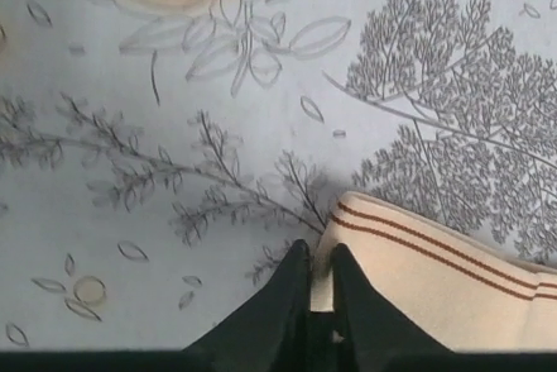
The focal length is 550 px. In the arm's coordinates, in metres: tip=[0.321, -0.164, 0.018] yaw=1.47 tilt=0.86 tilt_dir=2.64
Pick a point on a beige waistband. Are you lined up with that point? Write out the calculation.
Beige waistband: at (494, 303)
Going straight down, the gripper lands at: (306, 245)
Error right in the image ≈ 0.061 m
Error up in the image ≈ -0.022 m
Image right, in the arm's axes = (cos(yaw), sin(yaw)) = (cos(1.47), sin(1.47)) = (0.101, 0.995)
Image up, in the arm's axes = (-sin(yaw), cos(yaw)) = (-0.995, 0.101)
Move = error right * image right + error up * image up = 0.061 * (0.101, 0.995) + (-0.022) * (-0.995, 0.101) = (0.028, 0.058) m
Goal = tip + move = (0.321, -0.164) + (0.028, 0.058) = (0.349, -0.106) m
Length of the move = sqrt(0.028^2 + 0.058^2) = 0.064 m
Lined up (within 0.02 m)? 0.064 >= 0.02, so no
